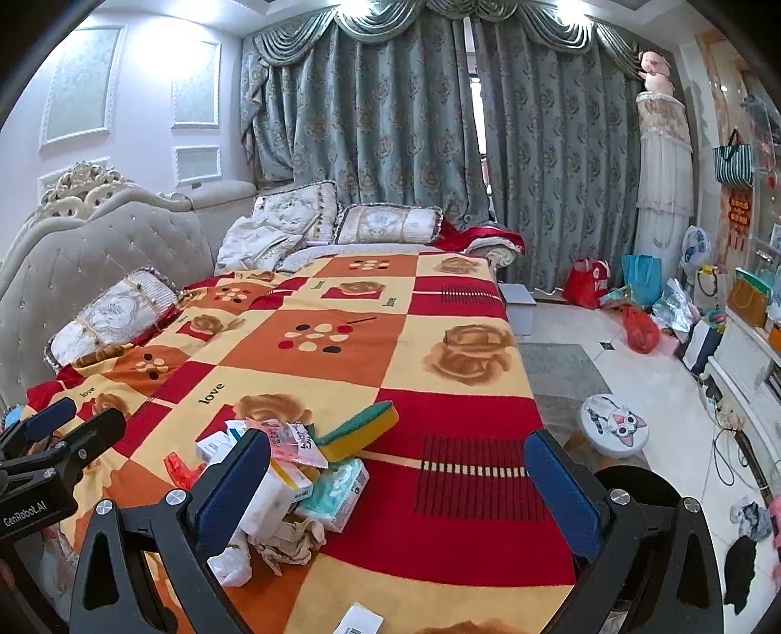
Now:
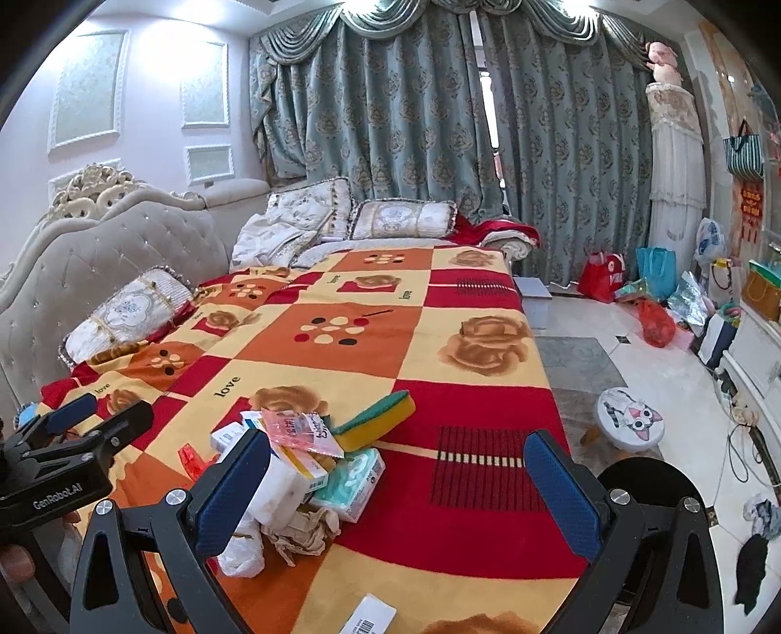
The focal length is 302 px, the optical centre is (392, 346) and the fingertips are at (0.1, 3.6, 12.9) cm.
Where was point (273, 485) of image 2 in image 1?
[259, 497]
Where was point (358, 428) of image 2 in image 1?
[342, 439]
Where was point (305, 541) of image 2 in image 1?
[291, 550]
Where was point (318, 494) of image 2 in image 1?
[303, 504]
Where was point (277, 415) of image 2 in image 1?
[261, 424]
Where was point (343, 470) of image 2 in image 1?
[328, 480]
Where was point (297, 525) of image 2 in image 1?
[282, 535]
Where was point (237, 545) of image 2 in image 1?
[225, 555]
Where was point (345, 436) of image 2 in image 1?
[329, 447]
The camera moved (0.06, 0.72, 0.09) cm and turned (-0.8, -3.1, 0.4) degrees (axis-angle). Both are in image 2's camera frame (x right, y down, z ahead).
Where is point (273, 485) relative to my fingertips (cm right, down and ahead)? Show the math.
Same point in image 1: (259, 497)
Lens distortion: too large to triangulate
Depth by eye: about 21.2 cm
Right of the camera: about -9.6 cm
Down from the camera: about 11.2 cm
Offset = (right, down, depth) - fingertips = (-9.6, 11.2, 21.2) - (0.1, 3.6, 12.9) = (-9.7, 7.6, 8.3) cm
Is that point where the fingertips would close? no
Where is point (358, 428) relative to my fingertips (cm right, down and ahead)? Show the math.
Same point in image 1: (342, 439)
Lens distortion: small
With the camera's turn undone = (342, 439) rotated by (0.8, 3.1, -0.4) degrees = (359, 434)
Disparity in y = 434 - 428 = 6 px, too small to triangulate
Depth by eye: about 29.3 cm
Right of the camera: about -3.4 cm
Down from the camera: about 8.2 cm
Offset = (right, down, depth) - fingertips = (-3.4, 8.2, 29.3) - (0.1, 3.6, 12.9) = (-3.5, 4.6, 16.4) cm
Is that point where the fingertips would close? no
